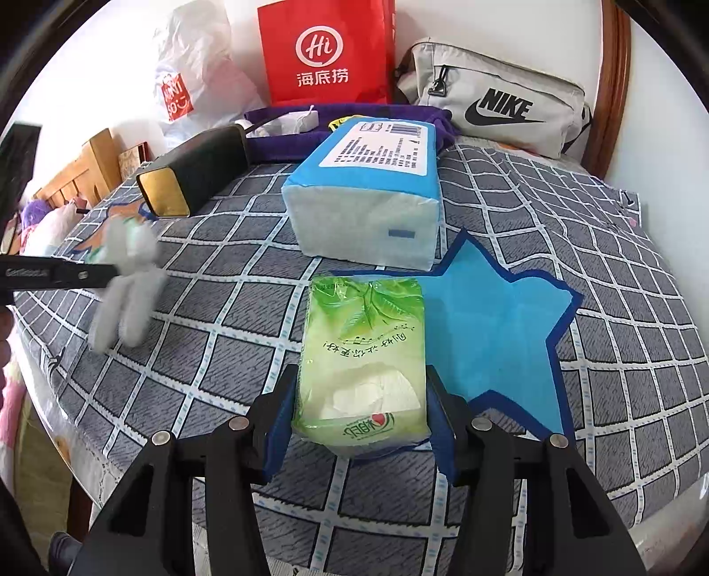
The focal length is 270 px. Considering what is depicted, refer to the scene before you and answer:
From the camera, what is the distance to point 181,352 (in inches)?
5.36

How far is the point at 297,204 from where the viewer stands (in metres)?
0.148

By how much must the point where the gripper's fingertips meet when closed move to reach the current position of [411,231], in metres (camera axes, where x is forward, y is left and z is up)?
(0.019, -0.028, 0.076)

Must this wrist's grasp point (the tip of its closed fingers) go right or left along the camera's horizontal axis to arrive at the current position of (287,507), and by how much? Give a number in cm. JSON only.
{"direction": "left", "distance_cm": 3.1}

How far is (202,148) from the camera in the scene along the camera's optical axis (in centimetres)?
21.6

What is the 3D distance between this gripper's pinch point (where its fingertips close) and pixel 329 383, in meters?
0.035

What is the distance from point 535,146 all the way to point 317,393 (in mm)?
515

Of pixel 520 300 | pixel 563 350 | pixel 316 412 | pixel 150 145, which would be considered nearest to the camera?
pixel 316 412

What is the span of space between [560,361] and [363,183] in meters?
0.146

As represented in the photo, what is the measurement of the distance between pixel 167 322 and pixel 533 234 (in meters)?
0.275

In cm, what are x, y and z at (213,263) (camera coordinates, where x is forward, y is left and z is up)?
(18.2, 11.0, 2.9)

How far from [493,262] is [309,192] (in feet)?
0.424

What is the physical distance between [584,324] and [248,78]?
2.079 feet

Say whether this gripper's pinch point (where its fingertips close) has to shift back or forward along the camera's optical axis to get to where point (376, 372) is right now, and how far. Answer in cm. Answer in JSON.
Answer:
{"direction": "back", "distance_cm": 3.1}

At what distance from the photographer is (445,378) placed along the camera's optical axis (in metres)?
0.121

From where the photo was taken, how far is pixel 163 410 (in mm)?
112

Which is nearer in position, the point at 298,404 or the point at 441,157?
the point at 298,404

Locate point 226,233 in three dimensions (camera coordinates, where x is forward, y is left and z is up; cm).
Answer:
(20.6, 11.3, 5.7)

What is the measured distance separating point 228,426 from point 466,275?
15.2 centimetres

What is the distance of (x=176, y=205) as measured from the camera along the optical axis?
0.224 m

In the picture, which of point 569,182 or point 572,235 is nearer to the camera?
point 572,235

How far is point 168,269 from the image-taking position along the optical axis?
0.182 metres

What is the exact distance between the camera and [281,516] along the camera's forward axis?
0.083m

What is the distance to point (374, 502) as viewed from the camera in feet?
0.285

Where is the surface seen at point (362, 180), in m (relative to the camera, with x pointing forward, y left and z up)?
(0.137, -0.001, 0.065)

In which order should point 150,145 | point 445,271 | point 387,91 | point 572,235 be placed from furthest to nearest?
point 150,145 → point 387,91 → point 572,235 → point 445,271

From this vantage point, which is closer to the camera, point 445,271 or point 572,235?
point 445,271
